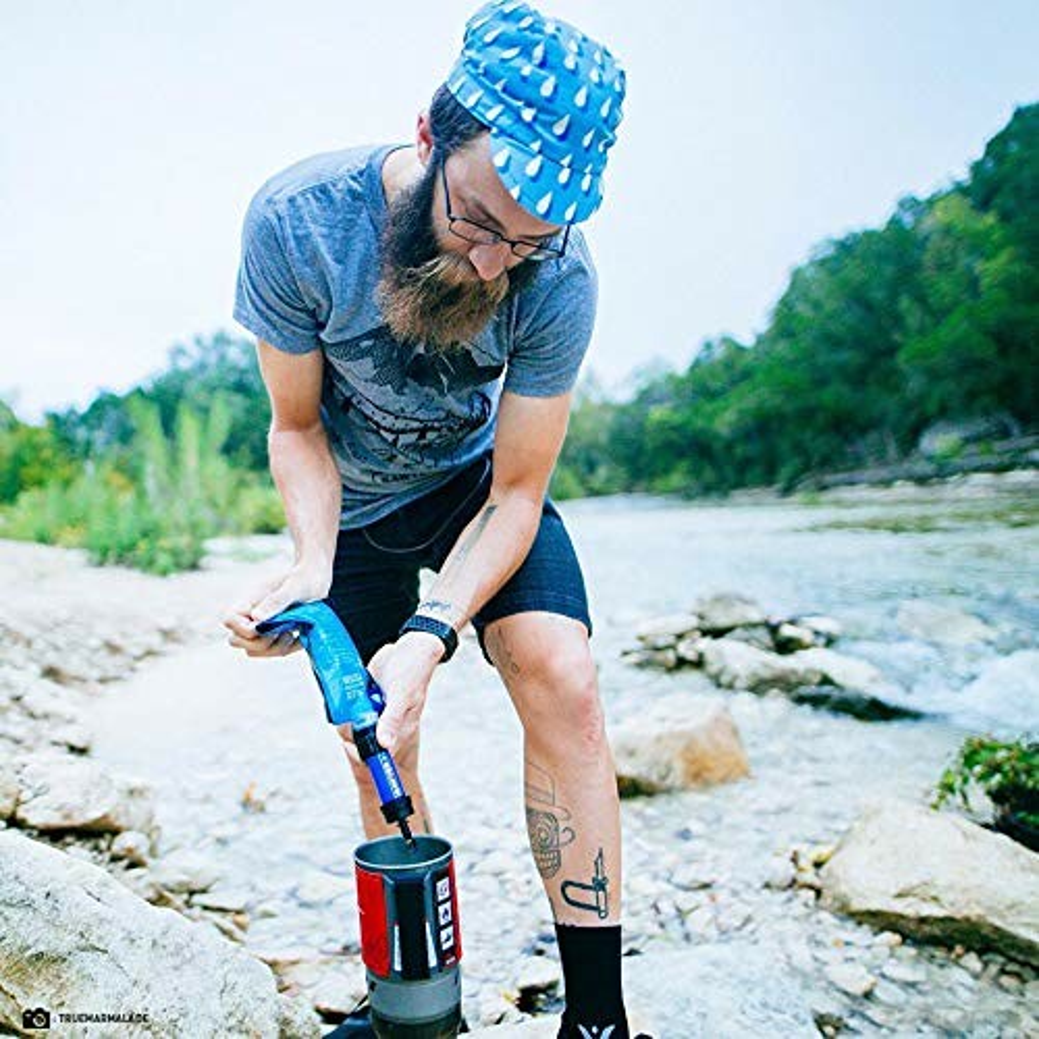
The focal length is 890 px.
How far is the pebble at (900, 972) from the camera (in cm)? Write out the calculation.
Edge pixels: (881, 966), (926, 980)
Actual size ≈ 12.6 cm
Apparent size = √((926 - 881)² + (980 - 966)²) = 47 px
Distance from the camera = focal length × actual size / apparent size = 890 × 12.6 / 47 = 238.6 cm
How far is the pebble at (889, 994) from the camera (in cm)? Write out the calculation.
Edge pixels: (875, 989), (908, 1000)
Actual size ≈ 9.1 cm
Apparent size = √((908 - 875)² + (1000 - 989)²) = 35 px
Distance from the camera = focal length × actual size / apparent size = 890 × 9.1 / 35 = 231.4 cm
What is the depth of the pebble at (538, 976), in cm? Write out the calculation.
Edge pixels: (517, 976), (562, 976)
Actual size ≈ 12.6 cm
Apparent size = 562 - 517 = 45 px
Distance from the camera = focal length × actual size / apparent size = 890 × 12.6 / 45 = 249.2 cm
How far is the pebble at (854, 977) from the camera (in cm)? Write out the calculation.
Edge pixels: (826, 967), (871, 992)
Actual size ≈ 13.9 cm
Apparent size = √((871 - 826)² + (992 - 967)²) = 51 px
Distance from the camera = focal length × actual size / apparent size = 890 × 13.9 / 51 = 242.6 cm
